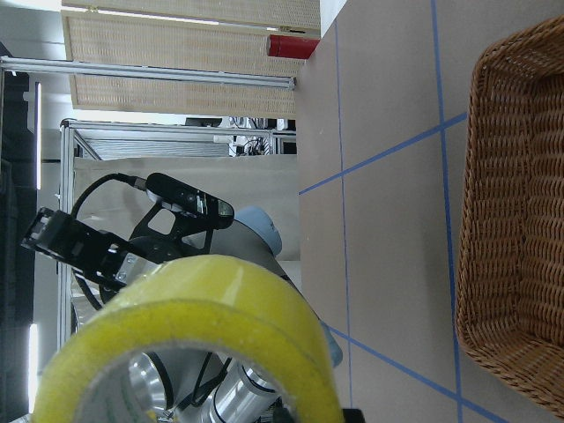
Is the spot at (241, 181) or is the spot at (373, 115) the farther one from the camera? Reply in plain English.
The spot at (241, 181) lies farther out.
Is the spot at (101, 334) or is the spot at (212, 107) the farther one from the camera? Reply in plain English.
The spot at (212, 107) lies farther out.
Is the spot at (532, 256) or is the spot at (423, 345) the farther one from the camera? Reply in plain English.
The spot at (423, 345) lies farther out.
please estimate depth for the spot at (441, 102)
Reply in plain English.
Somewhere near 61.3 cm.
